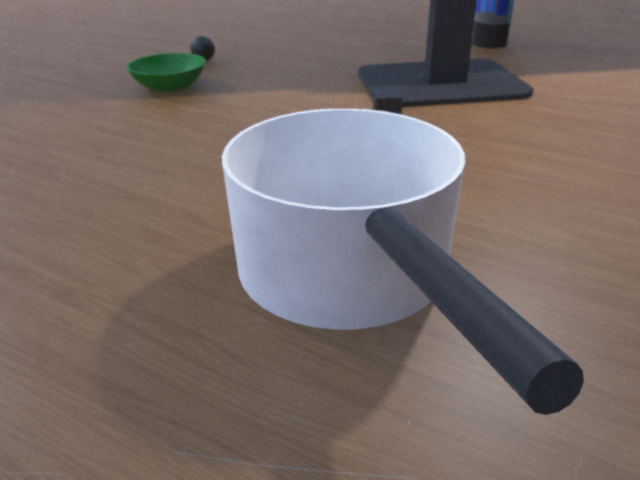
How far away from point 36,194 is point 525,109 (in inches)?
22.98

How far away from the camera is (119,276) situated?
1.460 ft

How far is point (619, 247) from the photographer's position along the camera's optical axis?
469 millimetres

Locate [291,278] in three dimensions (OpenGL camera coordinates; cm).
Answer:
(-1.9, -2.5, -37.5)

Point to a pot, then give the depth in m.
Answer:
(341, 252), 0.354 m

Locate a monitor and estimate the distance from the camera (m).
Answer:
(447, 65), 0.785 m

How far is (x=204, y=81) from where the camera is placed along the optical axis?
2.812 ft

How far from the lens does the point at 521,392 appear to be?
0.195 m

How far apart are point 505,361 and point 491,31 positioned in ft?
2.948

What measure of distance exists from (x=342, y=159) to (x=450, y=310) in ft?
0.914

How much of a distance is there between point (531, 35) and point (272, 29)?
492 mm

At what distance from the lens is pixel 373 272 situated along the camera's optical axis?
36.5cm

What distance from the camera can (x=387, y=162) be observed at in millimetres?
489

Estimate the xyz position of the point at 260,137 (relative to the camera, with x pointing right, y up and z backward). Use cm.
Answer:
(-4.7, 8.2, -45.7)

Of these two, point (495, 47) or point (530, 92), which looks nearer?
point (530, 92)

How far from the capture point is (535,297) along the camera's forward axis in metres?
0.416

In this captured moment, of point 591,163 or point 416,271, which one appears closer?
point 416,271

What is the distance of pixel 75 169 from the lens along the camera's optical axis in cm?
60.8

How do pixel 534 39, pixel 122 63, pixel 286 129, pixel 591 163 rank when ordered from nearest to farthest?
pixel 286 129
pixel 591 163
pixel 122 63
pixel 534 39
